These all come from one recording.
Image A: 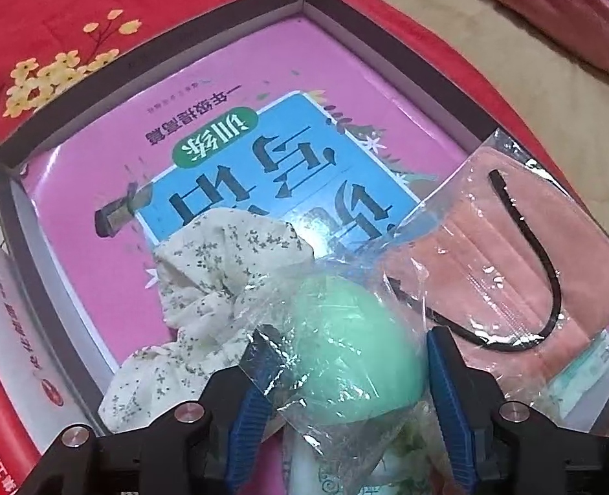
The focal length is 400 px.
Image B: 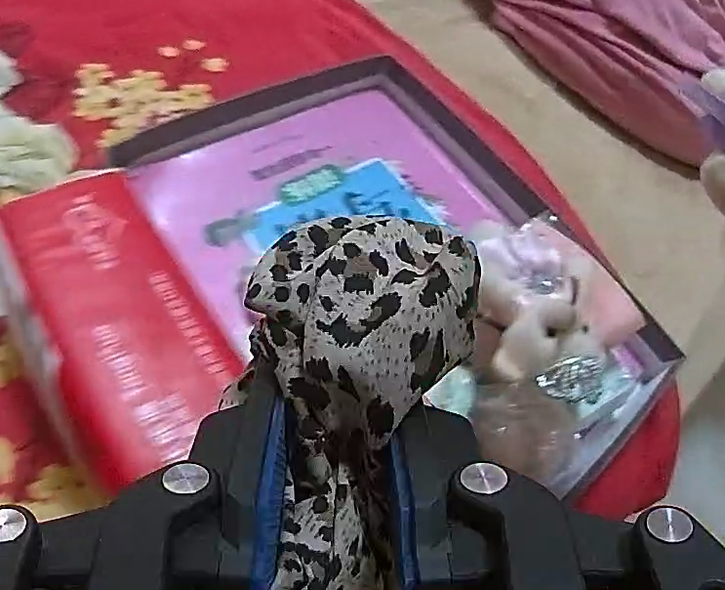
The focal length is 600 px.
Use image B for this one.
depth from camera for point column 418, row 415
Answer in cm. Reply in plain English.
It's roughly 10.0 cm from the lens.
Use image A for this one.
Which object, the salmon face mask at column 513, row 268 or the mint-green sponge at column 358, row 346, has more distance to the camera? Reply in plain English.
My answer is the salmon face mask.
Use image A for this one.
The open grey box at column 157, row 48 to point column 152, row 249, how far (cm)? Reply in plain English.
roughly 11.7 cm
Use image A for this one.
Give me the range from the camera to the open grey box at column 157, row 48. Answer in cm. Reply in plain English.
It's roughly 20.0 cm from the lens.
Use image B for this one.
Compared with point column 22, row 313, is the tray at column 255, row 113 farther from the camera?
Yes
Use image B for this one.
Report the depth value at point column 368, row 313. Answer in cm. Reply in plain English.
I'd say 9.8 cm.
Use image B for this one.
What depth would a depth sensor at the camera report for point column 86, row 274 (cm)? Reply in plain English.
Roughly 22.0 cm.
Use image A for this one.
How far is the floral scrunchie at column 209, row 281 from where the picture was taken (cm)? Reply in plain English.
About 15.0 cm from the camera.
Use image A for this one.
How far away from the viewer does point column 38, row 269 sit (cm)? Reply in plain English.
Its depth is about 16.1 cm.
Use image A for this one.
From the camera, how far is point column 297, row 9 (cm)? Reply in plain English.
Looks like 23.7 cm.
